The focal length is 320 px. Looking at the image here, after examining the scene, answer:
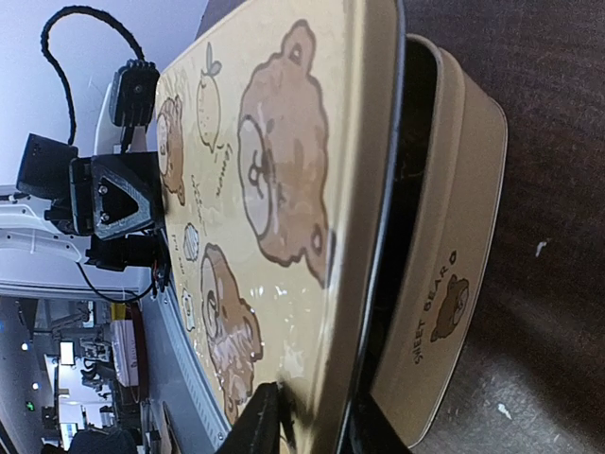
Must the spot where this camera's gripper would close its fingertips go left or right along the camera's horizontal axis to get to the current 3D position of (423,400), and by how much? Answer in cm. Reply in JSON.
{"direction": "right", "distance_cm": 4.6}

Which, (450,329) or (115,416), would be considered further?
(115,416)

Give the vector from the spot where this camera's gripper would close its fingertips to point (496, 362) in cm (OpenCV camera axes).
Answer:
(7.6, 0.2, 1.5)

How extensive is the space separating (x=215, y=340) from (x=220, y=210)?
0.071 m

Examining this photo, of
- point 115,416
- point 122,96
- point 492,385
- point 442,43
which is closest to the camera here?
point 492,385

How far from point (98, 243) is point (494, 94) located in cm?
58.8

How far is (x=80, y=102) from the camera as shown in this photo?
55.0 cm

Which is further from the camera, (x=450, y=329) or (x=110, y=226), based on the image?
(x=110, y=226)

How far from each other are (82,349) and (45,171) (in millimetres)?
4258

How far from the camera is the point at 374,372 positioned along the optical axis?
0.091m

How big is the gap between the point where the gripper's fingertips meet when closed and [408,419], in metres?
0.052

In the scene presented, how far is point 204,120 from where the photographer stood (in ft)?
0.407

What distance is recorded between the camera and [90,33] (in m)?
0.498

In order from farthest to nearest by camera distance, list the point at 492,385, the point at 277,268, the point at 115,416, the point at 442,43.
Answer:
the point at 115,416, the point at 442,43, the point at 492,385, the point at 277,268

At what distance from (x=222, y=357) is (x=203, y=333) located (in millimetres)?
31

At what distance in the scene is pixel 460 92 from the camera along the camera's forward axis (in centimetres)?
8.2

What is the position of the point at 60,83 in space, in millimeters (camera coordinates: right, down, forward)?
(-536, -306, 504)

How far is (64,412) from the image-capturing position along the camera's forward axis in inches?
96.29

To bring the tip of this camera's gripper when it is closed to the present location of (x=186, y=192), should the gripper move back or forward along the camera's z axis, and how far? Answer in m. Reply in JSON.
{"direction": "forward", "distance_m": 0.065}

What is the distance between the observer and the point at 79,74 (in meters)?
0.524

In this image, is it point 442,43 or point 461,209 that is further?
point 442,43

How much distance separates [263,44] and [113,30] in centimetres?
71.3

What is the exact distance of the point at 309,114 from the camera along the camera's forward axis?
0.218 feet

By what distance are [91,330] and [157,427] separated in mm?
824

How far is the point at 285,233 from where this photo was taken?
79 millimetres

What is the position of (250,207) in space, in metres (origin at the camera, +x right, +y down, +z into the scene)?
(-0.017, -0.005, 0.095)

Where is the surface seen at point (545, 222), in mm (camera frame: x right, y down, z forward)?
(90, -1, 98)
